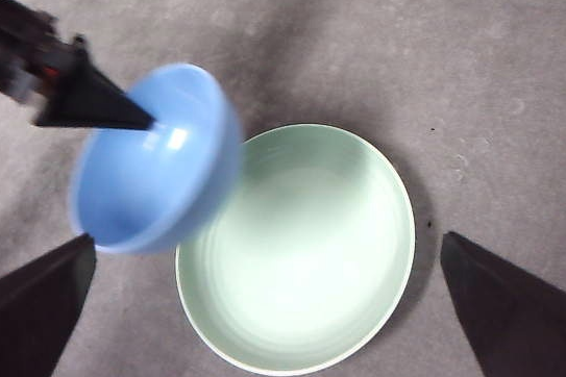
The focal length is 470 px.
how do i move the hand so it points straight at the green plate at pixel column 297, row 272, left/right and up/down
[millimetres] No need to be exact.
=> right by 23 millimetres, down by 164 millimetres
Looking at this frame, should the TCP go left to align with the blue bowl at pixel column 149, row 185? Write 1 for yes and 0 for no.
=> 1
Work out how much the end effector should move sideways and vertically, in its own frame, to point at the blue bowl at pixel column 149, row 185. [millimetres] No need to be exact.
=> left by 96 millimetres, down by 103 millimetres
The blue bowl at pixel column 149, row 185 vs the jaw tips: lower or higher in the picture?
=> higher
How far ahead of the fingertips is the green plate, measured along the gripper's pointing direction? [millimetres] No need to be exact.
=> 203 millimetres
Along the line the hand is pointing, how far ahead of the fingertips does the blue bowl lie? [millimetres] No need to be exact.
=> 234 millimetres
